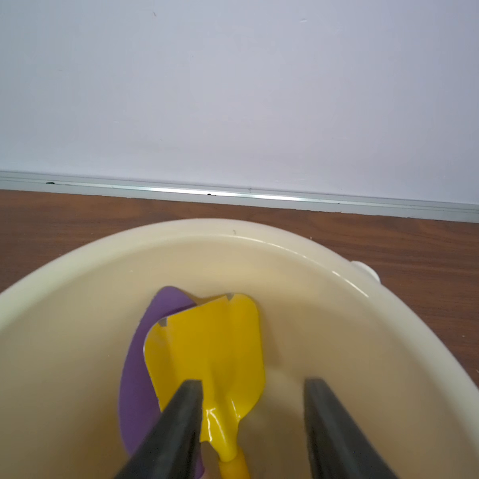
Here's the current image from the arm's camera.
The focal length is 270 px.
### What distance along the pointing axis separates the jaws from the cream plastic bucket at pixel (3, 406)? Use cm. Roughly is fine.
That'd be 1 centimeter.

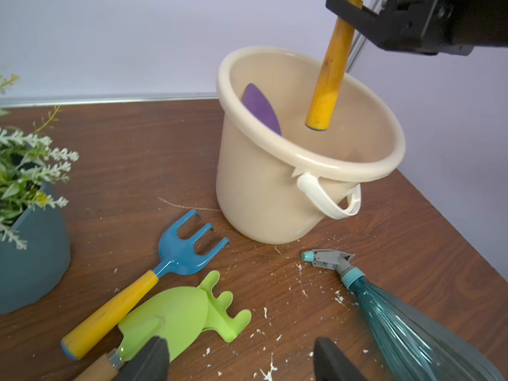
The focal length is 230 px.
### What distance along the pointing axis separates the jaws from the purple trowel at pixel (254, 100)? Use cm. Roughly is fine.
That'd be 28 centimeters.

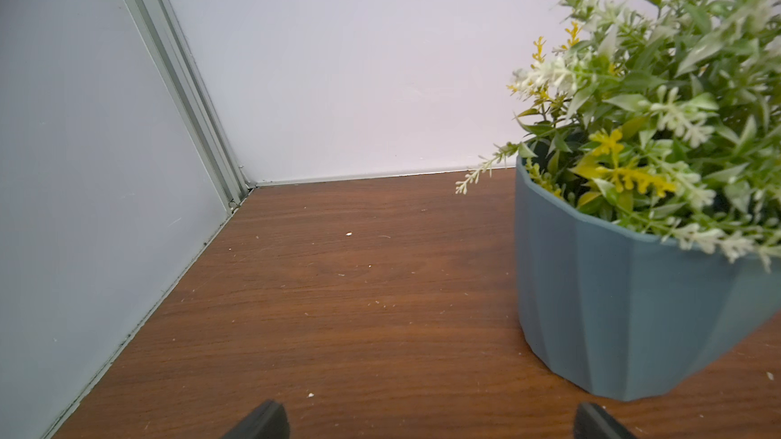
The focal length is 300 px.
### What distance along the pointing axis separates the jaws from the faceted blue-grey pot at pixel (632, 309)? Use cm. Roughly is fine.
That'd be 4 centimeters.

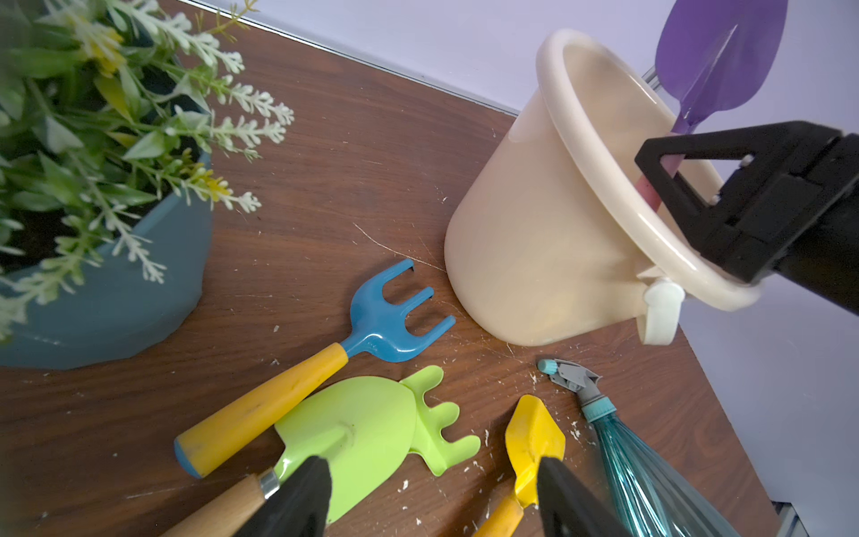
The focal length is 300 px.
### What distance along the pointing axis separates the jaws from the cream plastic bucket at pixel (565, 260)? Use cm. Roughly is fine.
That'd be 13 centimeters.

